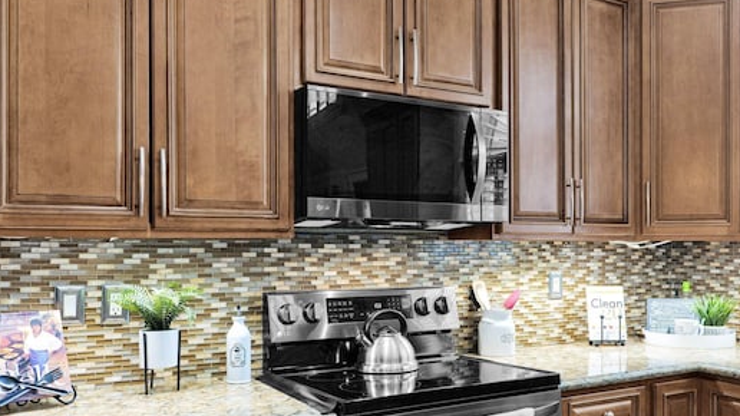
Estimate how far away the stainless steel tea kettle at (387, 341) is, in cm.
217.0
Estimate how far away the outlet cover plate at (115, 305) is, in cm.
204.5
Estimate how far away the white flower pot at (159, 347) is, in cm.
191.5
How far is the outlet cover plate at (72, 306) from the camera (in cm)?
198.5
